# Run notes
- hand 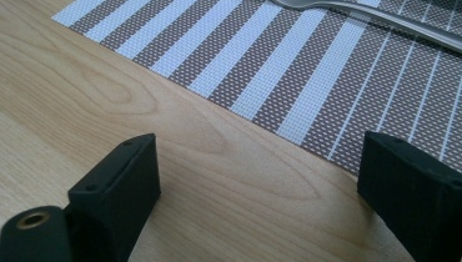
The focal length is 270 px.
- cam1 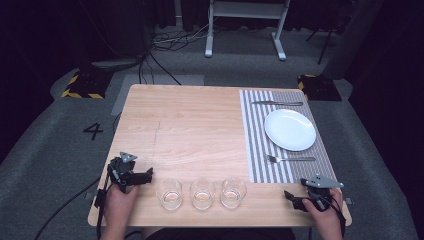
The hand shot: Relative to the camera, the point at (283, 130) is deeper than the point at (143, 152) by 3.7cm.
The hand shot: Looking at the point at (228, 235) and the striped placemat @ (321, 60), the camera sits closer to the point at (228, 235).
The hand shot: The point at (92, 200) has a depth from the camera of 5.8cm.
